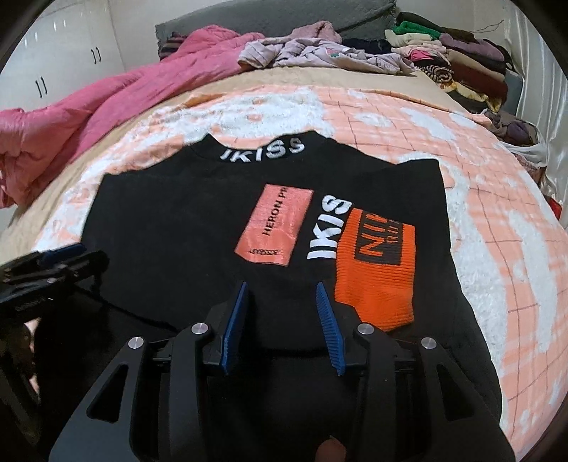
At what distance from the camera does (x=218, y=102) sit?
1.363ft

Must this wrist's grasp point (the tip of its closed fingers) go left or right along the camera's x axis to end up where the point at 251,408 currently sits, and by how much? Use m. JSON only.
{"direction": "left", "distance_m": 0.018}

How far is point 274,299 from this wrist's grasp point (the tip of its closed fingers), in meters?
0.010

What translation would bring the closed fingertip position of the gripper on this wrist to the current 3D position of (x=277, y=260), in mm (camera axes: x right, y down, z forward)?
(-5, -19, 11)

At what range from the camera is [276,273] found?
0.134m

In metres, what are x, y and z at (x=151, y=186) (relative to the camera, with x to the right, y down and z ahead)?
(-0.145, -0.051, 0.207)

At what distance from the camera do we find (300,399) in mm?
92

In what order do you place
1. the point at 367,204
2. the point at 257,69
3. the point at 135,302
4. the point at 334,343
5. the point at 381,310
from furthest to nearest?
the point at 257,69, the point at 367,204, the point at 135,302, the point at 381,310, the point at 334,343

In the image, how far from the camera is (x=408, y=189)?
16.7cm

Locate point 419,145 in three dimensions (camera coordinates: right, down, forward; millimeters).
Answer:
(194, -124, 247)

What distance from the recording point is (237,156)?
0.228 m

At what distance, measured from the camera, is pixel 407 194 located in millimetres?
165

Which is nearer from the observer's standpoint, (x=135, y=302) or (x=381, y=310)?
(x=381, y=310)

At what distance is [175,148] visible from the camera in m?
0.275

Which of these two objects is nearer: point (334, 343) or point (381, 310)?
point (334, 343)

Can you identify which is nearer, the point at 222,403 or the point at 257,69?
the point at 222,403

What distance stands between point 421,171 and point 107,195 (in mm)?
347

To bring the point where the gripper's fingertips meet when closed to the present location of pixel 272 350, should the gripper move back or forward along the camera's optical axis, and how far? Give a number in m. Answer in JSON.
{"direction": "back", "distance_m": 0.019}

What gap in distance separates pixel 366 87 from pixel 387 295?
56.7cm

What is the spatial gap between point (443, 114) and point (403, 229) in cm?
46.1

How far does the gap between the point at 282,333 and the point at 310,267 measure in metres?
0.044

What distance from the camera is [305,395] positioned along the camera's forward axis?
9.3cm

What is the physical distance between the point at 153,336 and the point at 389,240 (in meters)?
0.171

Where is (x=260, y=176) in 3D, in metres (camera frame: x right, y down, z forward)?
(-0.021, -0.054, 0.202)

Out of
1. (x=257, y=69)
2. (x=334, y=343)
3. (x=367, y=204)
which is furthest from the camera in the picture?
(x=257, y=69)

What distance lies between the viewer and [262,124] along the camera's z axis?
0.301 m

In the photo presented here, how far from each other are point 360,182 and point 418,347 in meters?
0.149
